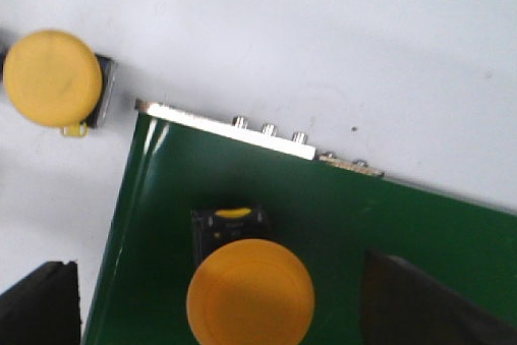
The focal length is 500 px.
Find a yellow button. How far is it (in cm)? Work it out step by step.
Location: (251, 290)
Endpoints: (187, 303), (313, 303)
Apparent size = 313 - 187 = 126 px
Real size ≈ 4.1 cm
Depth = focal length * real size / apparent size = 500 * 4.1 / 126 = 16.3 cm
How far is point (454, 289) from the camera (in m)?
0.233
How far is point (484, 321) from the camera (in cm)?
8.3
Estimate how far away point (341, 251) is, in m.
0.227
